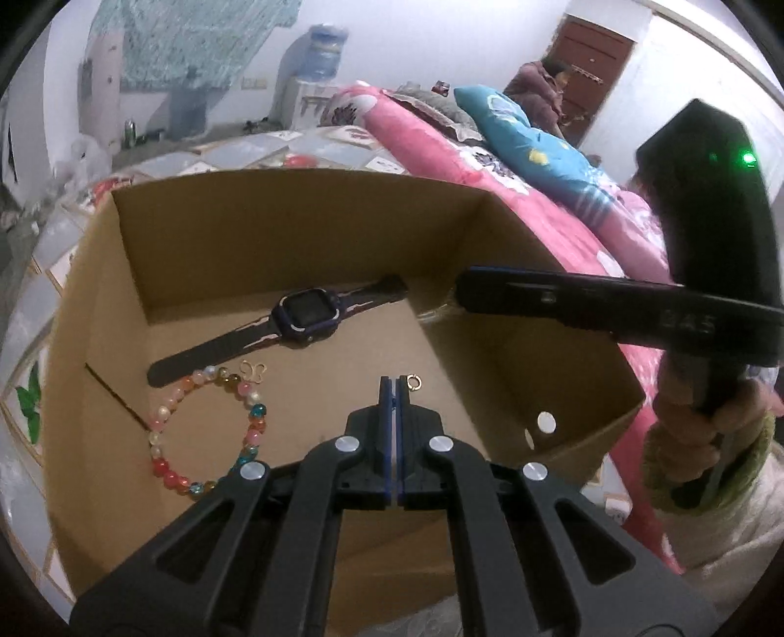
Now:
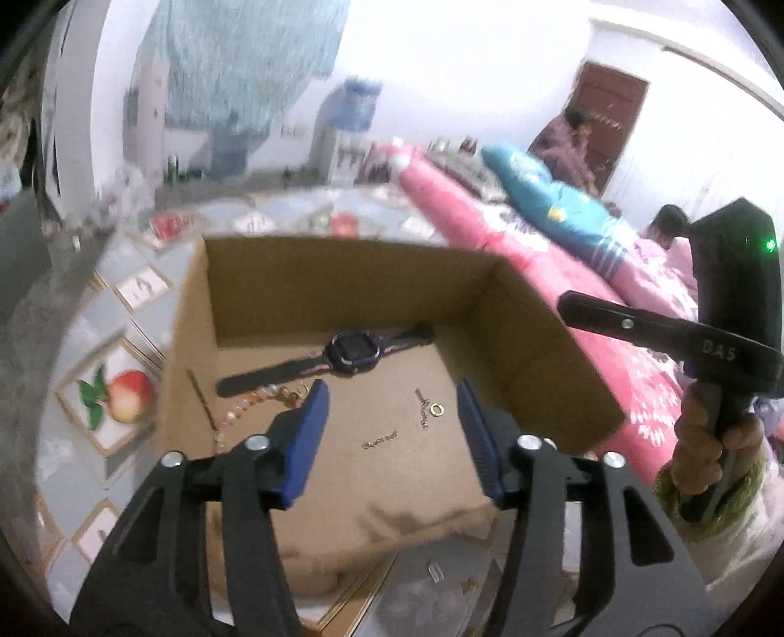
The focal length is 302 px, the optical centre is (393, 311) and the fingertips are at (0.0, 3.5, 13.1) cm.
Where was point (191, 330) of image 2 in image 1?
[97, 306]
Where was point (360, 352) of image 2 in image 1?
[317, 315]
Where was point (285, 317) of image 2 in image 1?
[223, 277]
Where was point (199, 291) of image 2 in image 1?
[110, 256]
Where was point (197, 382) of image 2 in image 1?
[98, 374]
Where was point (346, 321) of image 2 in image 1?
[301, 277]
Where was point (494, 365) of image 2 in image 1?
[480, 325]
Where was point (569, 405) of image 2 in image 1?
[574, 373]
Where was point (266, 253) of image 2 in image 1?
[193, 199]
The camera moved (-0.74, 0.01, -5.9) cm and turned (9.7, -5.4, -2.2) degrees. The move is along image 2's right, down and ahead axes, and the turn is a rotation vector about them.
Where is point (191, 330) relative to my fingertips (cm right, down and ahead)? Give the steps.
Same point in image 1: (97, 306)
Lens distortion: too large to triangulate
Depth by eye ≈ 16.3 cm
Right of the camera ≈ -13.0 cm
Down from the camera ≈ 1.2 cm
From the fingertips = (right, down, depth) − fingertips = (-13.0, 1.2, 16.3) − (0.0, 3.5, 13.1) = (-13.0, -2.3, 3.2) cm
Would the fingertips close on that exact spot? no
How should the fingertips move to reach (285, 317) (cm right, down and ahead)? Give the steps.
Same point in image 1: (223, 277)
Lens distortion: too large to triangulate
Depth by eye ≈ 27.6 cm
Right of the camera ≈ -10.3 cm
Down from the camera ≈ 0.5 cm
From the fingertips = (right, down, depth) − fingertips = (-10.3, 0.5, 27.6) − (0.0, 3.5, 13.1) = (-10.3, -3.0, 14.5) cm
Would the fingertips close on that exact spot? no
